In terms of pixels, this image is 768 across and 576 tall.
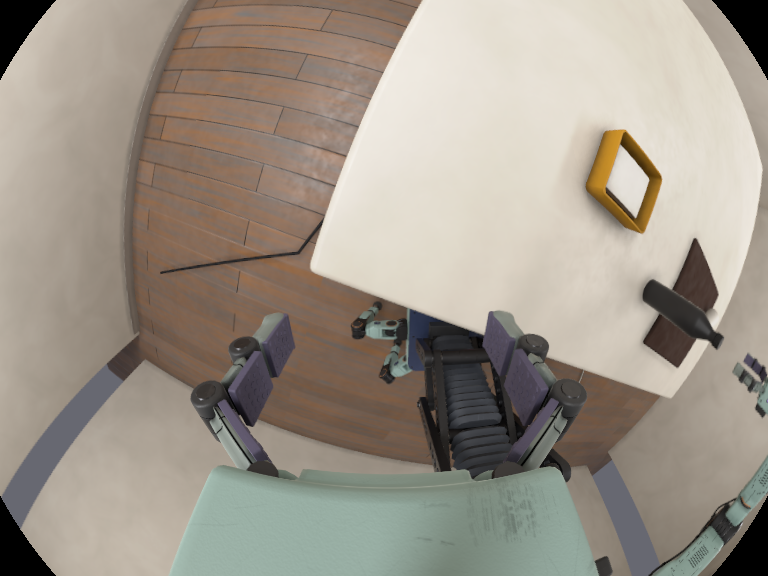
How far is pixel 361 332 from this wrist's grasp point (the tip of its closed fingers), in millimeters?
942

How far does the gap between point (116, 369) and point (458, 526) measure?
351.9cm

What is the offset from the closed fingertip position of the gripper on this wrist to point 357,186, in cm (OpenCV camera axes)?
(-4.2, -17.5, 23.6)

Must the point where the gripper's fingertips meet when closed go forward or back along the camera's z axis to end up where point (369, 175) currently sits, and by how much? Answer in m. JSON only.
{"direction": "forward", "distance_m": 0.229}

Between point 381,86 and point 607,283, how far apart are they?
22.79 inches

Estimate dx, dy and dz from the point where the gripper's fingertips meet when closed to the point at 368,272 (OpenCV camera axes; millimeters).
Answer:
(-28, -48, 292)

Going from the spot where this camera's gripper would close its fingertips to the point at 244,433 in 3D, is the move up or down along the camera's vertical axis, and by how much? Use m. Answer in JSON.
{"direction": "down", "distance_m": 0.022}

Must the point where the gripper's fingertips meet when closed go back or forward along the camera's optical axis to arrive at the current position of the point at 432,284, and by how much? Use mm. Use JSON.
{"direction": "forward", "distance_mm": 298}

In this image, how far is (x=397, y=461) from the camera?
1884 millimetres

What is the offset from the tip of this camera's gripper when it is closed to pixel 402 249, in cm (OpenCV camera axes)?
(2.7, -8.4, 27.5)

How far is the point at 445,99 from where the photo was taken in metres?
0.32

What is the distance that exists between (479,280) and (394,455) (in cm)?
200.1

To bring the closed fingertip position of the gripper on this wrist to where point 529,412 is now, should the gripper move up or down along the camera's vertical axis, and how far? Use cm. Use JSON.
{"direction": "down", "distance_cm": 2.5}

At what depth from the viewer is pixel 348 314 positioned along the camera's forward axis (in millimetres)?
1324

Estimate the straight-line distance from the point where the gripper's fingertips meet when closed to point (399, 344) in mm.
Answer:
1228

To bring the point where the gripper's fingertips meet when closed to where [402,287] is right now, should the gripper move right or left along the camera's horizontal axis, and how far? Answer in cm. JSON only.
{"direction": "right", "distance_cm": 2.9}

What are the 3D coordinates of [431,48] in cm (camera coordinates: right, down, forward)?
(7.2, -36.5, 27.9)

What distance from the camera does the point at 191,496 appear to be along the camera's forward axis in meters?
0.95

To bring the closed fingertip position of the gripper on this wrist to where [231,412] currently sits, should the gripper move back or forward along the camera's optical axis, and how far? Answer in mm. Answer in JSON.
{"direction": "back", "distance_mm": 67}

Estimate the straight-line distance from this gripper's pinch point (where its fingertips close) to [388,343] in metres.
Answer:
1.28
